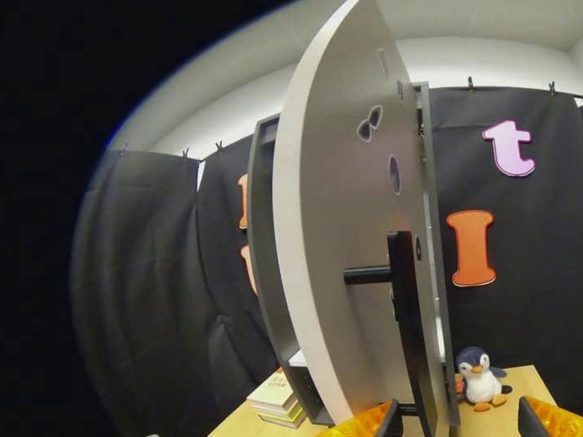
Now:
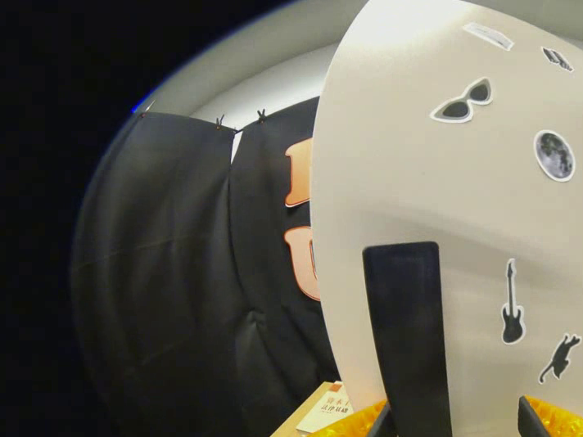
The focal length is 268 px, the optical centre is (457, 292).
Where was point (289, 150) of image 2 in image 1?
[241, 180]
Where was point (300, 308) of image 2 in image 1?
[257, 311]
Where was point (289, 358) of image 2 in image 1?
[250, 351]
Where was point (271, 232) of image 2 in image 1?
[231, 250]
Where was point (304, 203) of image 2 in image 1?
[249, 225]
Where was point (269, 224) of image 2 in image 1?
[229, 243]
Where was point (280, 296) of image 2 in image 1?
[242, 302]
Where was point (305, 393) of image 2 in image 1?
[262, 378]
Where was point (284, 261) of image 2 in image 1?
[242, 273]
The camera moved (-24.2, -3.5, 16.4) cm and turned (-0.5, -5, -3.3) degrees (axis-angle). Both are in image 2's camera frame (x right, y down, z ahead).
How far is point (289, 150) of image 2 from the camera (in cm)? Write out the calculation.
Same point in image 1: (241, 180)
Lens distortion: too large to triangulate
Depth ≈ 69.7 cm
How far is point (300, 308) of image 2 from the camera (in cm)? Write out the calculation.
Same point in image 1: (257, 311)
Lens distortion: too large to triangulate
Depth ≈ 83.9 cm
